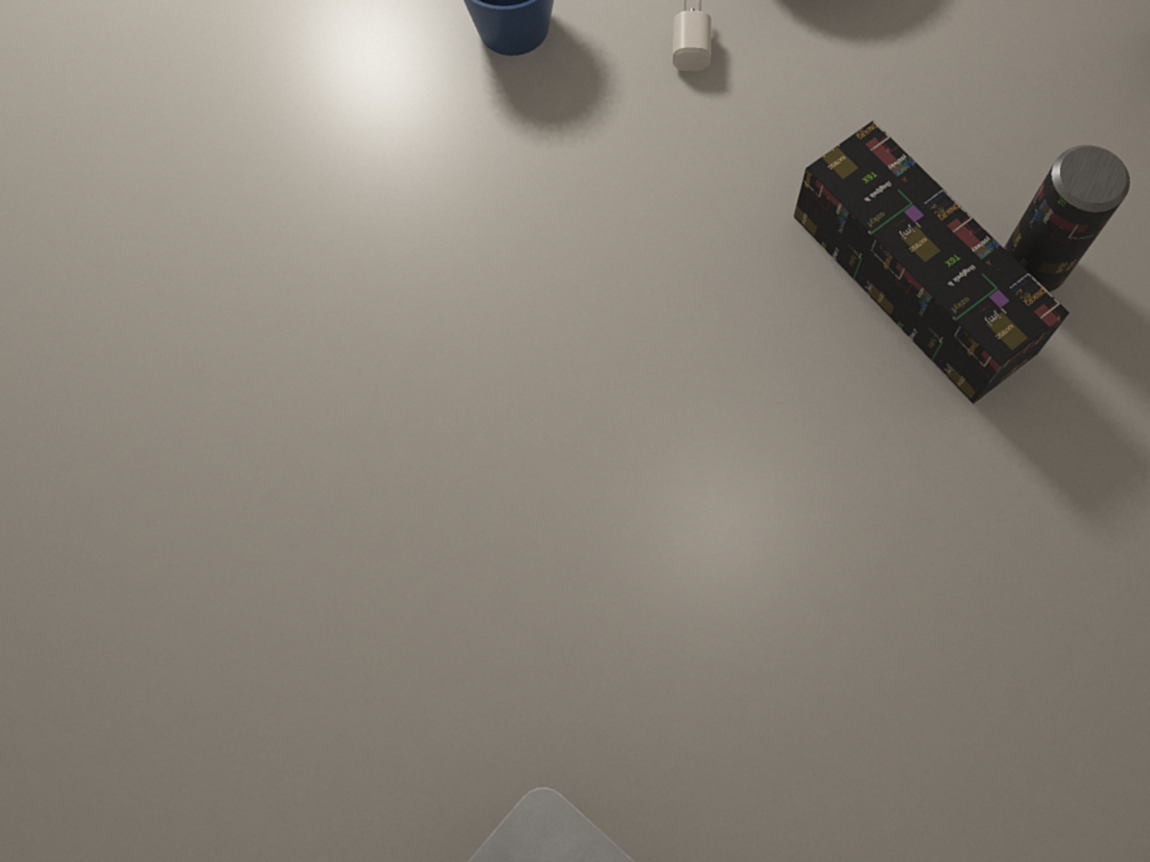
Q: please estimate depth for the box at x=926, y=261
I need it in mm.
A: Around 907mm
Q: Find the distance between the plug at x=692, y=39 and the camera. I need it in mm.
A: Around 1034mm
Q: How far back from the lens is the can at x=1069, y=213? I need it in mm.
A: Around 865mm
